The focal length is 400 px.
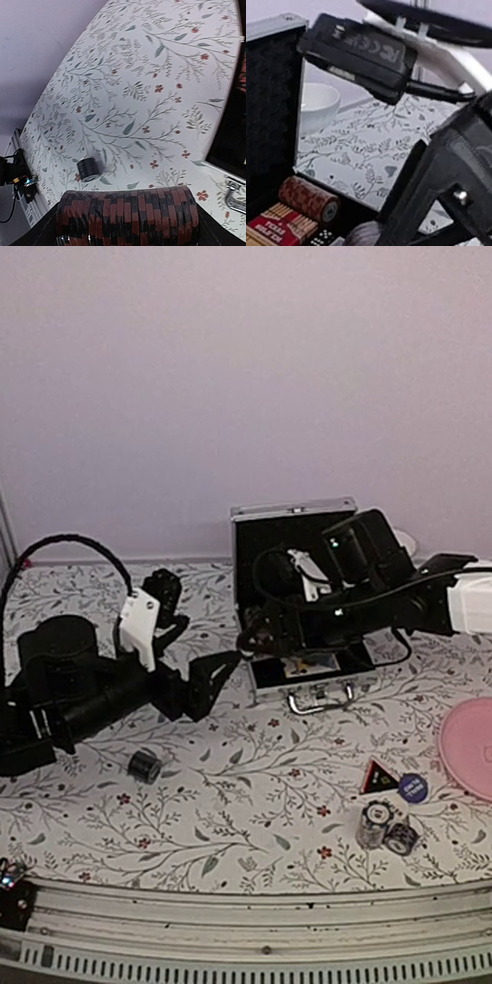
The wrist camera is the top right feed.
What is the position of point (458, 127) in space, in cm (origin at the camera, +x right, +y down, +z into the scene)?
(3.3, 0.1, 14.3)

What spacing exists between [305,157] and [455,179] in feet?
1.604

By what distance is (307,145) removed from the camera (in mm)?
642

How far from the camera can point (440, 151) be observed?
14.0 cm

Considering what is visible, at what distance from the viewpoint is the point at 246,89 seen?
40.0 centimetres

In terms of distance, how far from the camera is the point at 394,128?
71.1 centimetres

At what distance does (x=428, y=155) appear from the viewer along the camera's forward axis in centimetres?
14.4

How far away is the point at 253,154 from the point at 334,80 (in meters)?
0.343

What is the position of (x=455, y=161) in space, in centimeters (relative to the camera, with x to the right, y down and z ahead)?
(3.1, 1.3, 13.9)

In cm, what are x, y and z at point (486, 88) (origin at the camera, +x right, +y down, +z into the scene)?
(5.0, -1.5, 16.5)

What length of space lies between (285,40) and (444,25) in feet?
0.928

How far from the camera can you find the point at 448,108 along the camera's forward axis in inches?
31.29

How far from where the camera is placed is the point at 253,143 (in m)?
0.447

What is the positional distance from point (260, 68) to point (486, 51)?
1.735ft

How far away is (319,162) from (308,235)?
186mm

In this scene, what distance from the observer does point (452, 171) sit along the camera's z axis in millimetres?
140

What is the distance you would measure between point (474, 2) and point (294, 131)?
49.5cm

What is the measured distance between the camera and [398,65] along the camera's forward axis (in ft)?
0.561
